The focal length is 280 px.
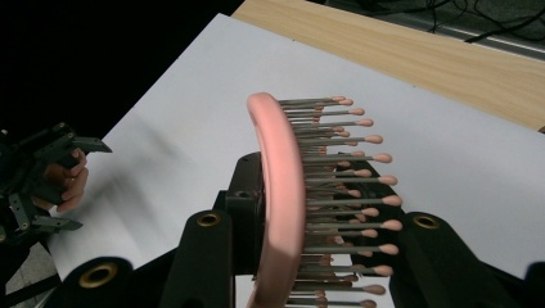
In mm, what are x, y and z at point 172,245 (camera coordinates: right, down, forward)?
(-128, 119, 360)

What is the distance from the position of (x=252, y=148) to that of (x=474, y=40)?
1167 mm

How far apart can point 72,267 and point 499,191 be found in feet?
1.77

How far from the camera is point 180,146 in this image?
0.43 meters

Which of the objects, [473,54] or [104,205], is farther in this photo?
[104,205]

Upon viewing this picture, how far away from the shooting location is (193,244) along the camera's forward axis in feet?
0.20

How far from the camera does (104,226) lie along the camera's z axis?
41.8 cm

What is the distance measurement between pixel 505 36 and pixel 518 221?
1165 millimetres

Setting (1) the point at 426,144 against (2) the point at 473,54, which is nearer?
(1) the point at 426,144

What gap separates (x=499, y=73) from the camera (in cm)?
32.3

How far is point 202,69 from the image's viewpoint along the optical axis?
0.49 m

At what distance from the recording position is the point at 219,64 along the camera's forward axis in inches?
18.90

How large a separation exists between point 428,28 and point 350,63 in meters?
1.06

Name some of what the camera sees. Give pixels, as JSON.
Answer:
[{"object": "bristles", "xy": [341, 193]}]

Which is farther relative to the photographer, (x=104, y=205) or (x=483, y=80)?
(x=104, y=205)

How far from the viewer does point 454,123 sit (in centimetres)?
29.6

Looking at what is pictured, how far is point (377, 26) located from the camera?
41.9 centimetres

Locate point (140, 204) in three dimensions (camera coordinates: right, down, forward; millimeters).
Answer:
(-193, 75, 410)
